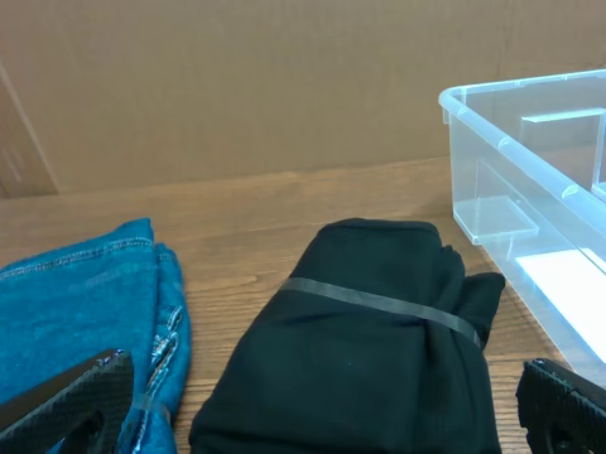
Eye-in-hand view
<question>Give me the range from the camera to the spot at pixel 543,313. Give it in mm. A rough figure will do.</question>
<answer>289</answer>
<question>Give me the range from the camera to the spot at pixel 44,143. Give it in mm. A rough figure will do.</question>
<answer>625</answer>
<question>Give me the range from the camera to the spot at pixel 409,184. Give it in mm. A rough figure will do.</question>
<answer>535</answer>
